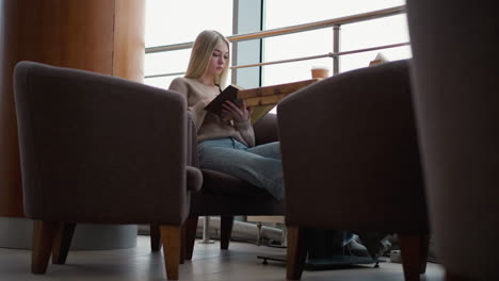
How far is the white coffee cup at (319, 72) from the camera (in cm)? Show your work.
Edge pixels: (310, 73), (329, 73)
Actual size ≈ 6.7 cm
Size in pixels = 329 - 310 = 19 px
Focal length ≈ 570 px
Distance from the camera = focal length · actual size / size in pixels = 570 · 6.7 / 19 = 201.0 cm
